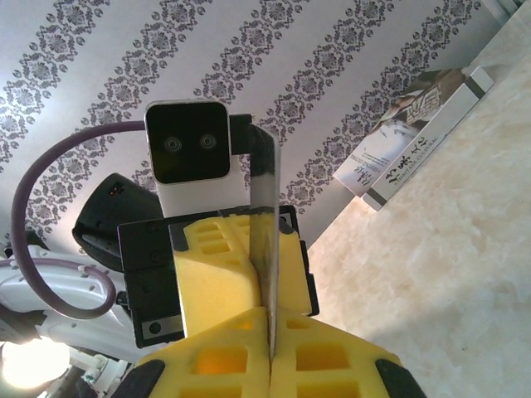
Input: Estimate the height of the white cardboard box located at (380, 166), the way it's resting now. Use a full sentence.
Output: The white cardboard box located at (380, 166) stands 1.6 inches high.
